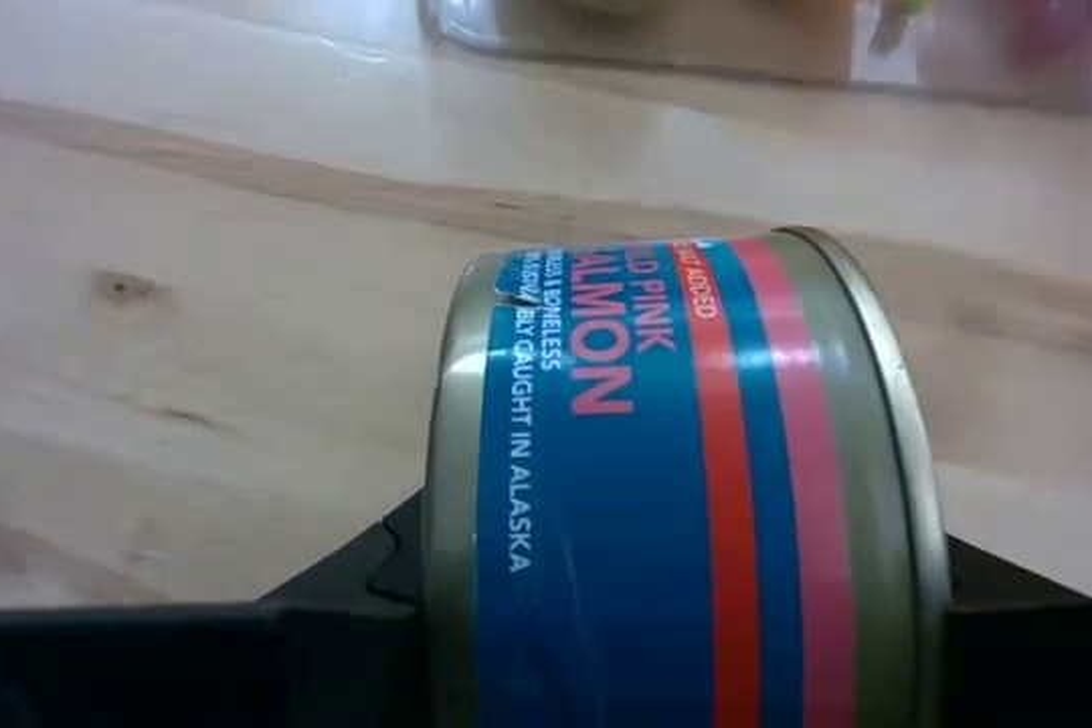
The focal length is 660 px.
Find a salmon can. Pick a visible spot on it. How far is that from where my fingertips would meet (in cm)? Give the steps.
Where the fingertips would meet: at (637, 469), depth ≈ 10.9 cm
Salmon can: at (688, 486), depth ≈ 6.6 cm
Forward = object depth − fingertip depth = 6.6 − 10.9 = -4.3 cm
Right of the fingertips ≈ 0.1 cm
Down from the fingertips ≈ -0.6 cm
Total distance = √(forward² + right² + down²) = √((-4.3)² + 0.1² + (-0.6)²) = 4.3 cm
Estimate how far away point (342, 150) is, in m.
0.185
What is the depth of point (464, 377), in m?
0.074
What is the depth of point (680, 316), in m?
0.077
